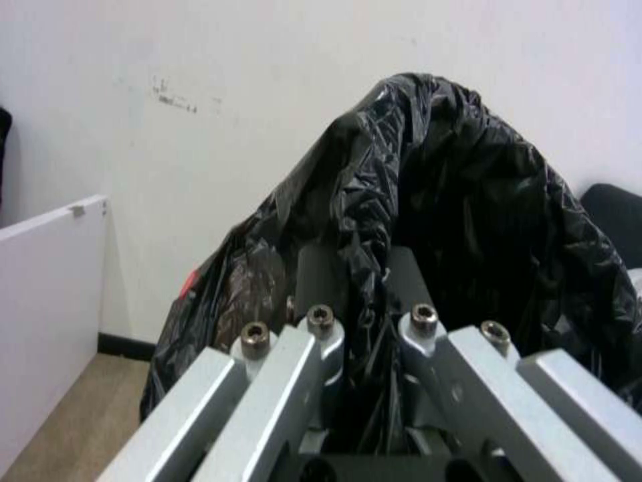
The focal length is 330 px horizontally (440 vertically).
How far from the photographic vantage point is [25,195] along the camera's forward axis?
0.966 metres

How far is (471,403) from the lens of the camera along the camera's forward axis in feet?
0.248

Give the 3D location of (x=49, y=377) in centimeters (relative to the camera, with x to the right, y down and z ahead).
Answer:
(-65.7, 25.2, 78.8)

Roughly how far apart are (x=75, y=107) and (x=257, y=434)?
1.166 m

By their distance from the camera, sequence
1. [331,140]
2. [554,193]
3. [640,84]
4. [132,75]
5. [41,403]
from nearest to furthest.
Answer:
[331,140] < [554,193] < [41,403] < [132,75] < [640,84]

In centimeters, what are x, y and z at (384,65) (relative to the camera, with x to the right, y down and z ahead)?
(20.6, -41.4, 103.1)

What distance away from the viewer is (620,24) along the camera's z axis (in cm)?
107.2

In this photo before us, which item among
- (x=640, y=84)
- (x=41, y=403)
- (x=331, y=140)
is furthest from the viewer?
(x=640, y=84)

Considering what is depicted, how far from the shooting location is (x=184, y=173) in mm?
1016

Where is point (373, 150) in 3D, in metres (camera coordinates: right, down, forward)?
(0.020, -0.025, 0.123)

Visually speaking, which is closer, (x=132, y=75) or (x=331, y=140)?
(x=331, y=140)

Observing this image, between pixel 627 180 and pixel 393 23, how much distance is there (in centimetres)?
100.8

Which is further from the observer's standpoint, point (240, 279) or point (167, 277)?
point (167, 277)

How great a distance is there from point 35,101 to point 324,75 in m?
0.837

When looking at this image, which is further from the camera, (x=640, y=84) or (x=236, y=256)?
(x=640, y=84)

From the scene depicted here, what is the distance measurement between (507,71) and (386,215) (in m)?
1.202

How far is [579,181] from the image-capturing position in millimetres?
1189

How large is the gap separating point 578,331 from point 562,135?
121.9 cm

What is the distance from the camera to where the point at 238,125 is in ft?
3.327

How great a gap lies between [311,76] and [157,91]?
462mm

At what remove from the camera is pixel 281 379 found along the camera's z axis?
7.8 cm

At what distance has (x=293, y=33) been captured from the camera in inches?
38.66

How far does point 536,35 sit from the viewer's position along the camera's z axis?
3.467 feet
